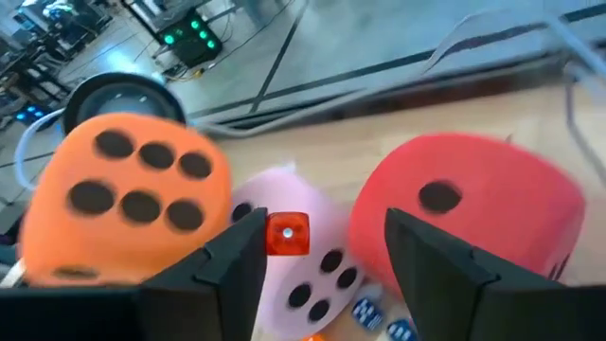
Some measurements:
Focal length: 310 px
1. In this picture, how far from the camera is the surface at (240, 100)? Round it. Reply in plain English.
In this image, the depth of the surface at (240, 100) is roughly 2.28 metres.
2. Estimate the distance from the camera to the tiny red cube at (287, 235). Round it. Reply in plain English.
From the lens, the tiny red cube at (287, 235) is about 0.10 metres away.
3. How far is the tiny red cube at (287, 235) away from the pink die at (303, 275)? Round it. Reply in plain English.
The segment joining the tiny red cube at (287, 235) and the pink die at (303, 275) has a length of 0.07 metres.
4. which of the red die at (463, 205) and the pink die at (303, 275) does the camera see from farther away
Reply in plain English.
Of the red die at (463, 205) and the pink die at (303, 275), the one with the larger depth is the pink die.
